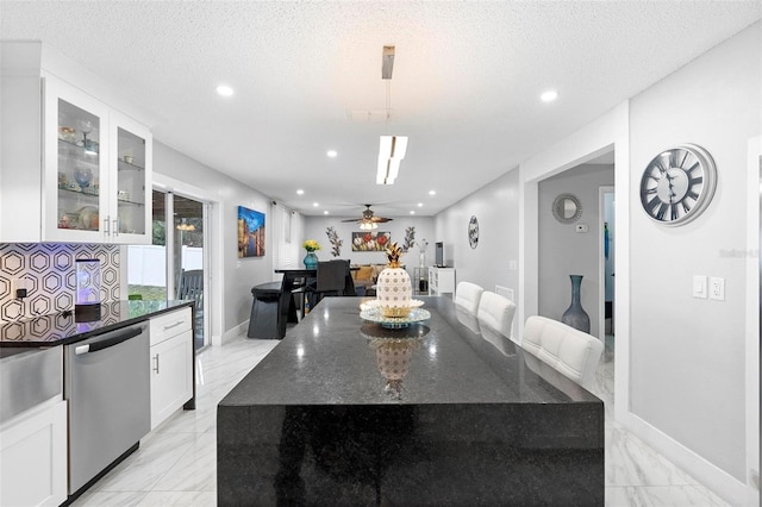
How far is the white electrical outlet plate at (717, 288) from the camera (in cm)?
176.7
